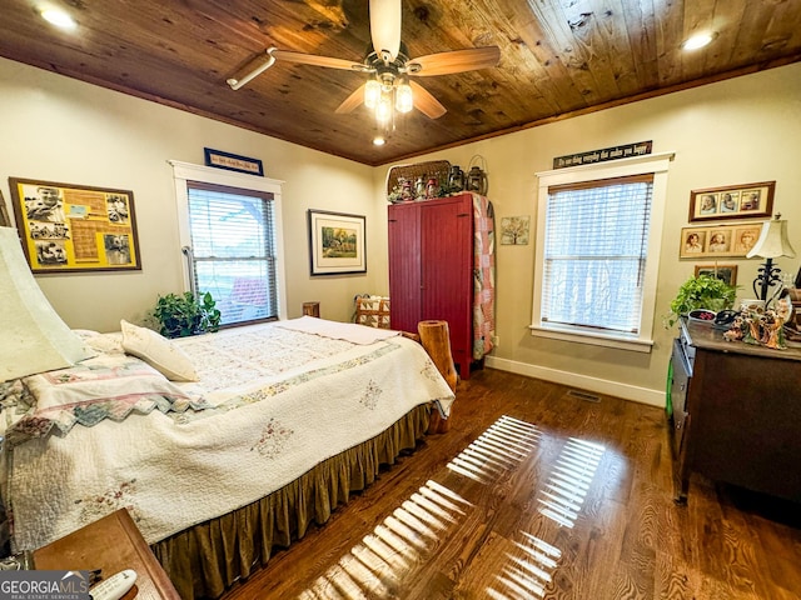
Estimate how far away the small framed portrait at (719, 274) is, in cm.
240.5
